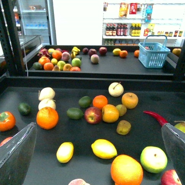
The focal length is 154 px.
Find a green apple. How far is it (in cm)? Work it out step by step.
Position in the image: (154, 159)
Edges: (152, 173), (155, 146)
Apparent size = √((155 - 152)² + (173 - 146)²) = 27 px
Real size ≈ 8.5 cm
Distance = focal length × real size / apparent size = 154 × 8.5 / 27 = 48.5 cm
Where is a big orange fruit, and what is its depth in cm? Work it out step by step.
Position in the image: (127, 169)
Edges: (110, 169), (142, 169)
Apparent size = 142 - 110 = 32 px
Real size ≈ 9.5 cm
Distance = focal length × real size / apparent size = 154 × 9.5 / 32 = 45.7 cm
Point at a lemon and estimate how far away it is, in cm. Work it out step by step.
Position in the image: (103, 148)
Edges: (97, 139), (110, 158)
Apparent size = √((110 - 97)² + (158 - 139)²) = 23 px
Real size ≈ 8.1 cm
Distance = focal length × real size / apparent size = 154 × 8.1 / 23 = 54.2 cm
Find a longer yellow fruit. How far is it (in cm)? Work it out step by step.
Position in the image: (64, 151)
Edges: (65, 142), (65, 163)
Apparent size = 163 - 142 = 21 px
Real size ≈ 7.2 cm
Distance = focal length × real size / apparent size = 154 × 7.2 / 21 = 52.8 cm
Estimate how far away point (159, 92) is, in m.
0.960
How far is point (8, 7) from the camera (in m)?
0.829
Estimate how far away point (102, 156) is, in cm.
54.8
